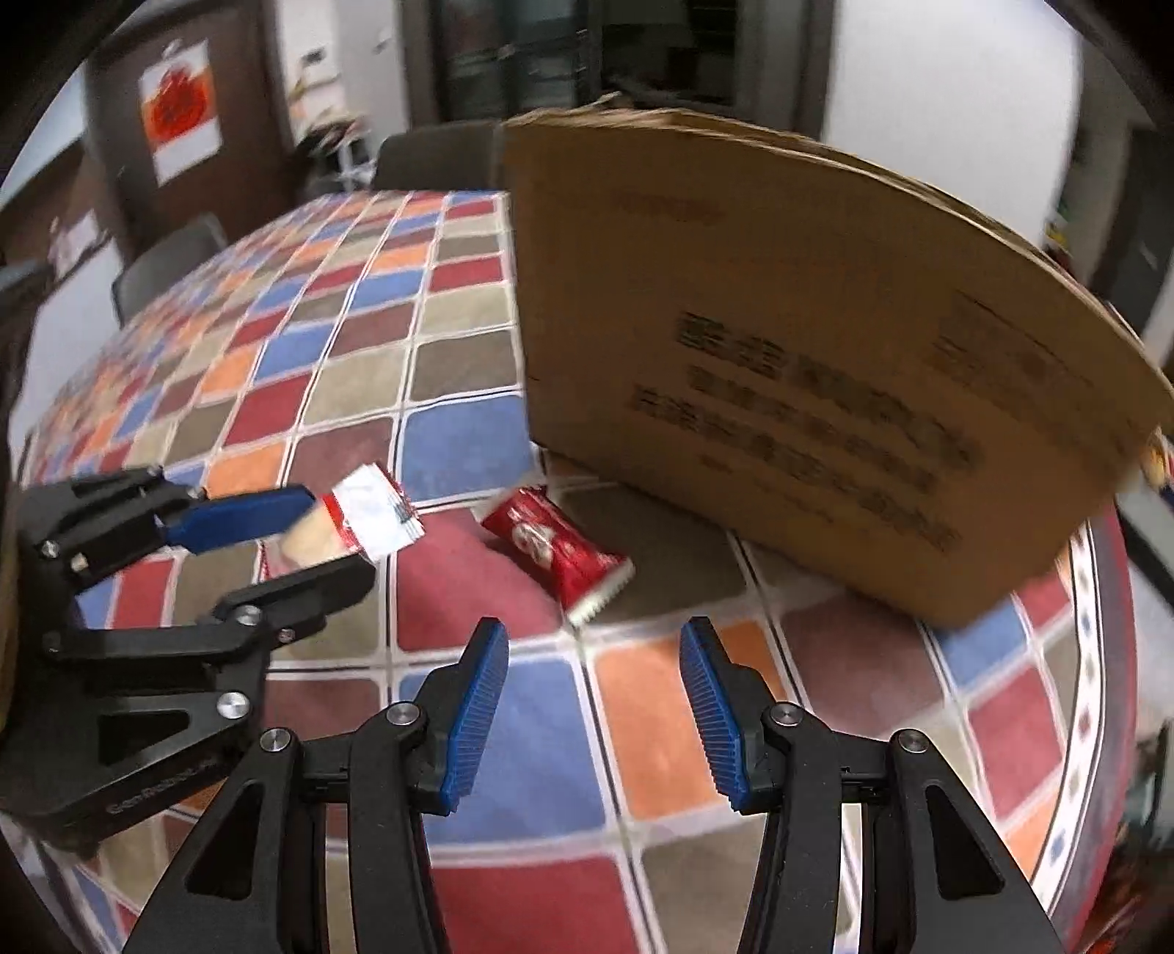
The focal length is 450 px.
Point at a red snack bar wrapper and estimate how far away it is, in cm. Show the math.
Position in the image: (585, 577)
Opposite edges: (510, 491), (608, 601)
Apparent size = √((608 − 510)² + (601 − 491)²) = 147 px
Physical size ≈ 6.0 cm
Distance from the camera = focal length × physical size ÷ apparent size = 450 × 6.0 ÷ 147 = 18.4 cm
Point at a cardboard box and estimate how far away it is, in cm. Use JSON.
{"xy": [772, 332], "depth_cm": 11.4}
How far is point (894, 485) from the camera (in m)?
0.124
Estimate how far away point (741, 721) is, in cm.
7.6
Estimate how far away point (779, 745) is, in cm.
7.1
